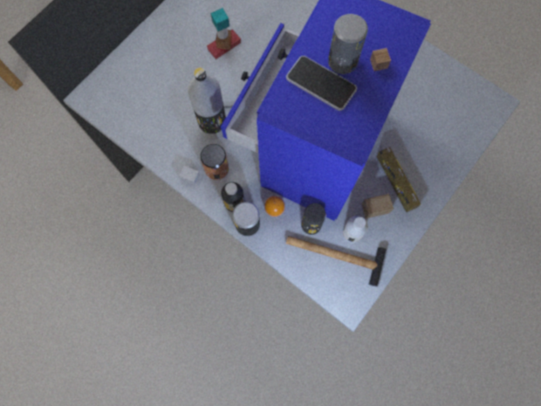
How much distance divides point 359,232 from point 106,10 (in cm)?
99.1

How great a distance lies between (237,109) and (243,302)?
1108 mm

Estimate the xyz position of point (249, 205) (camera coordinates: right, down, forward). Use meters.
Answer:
(-0.056, 0.007, 1.340)

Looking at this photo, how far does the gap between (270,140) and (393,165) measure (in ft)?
1.638

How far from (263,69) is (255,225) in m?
0.420

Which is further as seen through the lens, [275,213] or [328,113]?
[275,213]

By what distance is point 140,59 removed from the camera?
1595mm

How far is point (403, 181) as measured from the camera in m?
1.432

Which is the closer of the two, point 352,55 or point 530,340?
point 352,55

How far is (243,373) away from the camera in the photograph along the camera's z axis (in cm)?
206.1

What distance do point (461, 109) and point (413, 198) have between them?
361mm

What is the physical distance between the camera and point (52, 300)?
7.042 ft

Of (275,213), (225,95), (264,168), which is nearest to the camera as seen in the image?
(264,168)

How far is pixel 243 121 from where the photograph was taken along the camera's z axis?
1.320 meters

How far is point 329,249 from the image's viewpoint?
139.3 centimetres

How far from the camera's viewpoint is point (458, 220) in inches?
88.59

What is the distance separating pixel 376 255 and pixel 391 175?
0.240 metres

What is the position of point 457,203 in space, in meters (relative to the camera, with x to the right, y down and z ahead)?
(0.868, 0.000, 2.274)

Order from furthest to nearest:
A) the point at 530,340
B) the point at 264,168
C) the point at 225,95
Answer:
the point at 530,340 > the point at 225,95 > the point at 264,168

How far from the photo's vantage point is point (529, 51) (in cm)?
250.3

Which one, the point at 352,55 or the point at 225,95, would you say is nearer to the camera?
the point at 352,55

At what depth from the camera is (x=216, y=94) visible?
4.245 feet

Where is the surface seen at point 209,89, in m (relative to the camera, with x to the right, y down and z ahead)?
(-0.158, -0.295, 1.270)
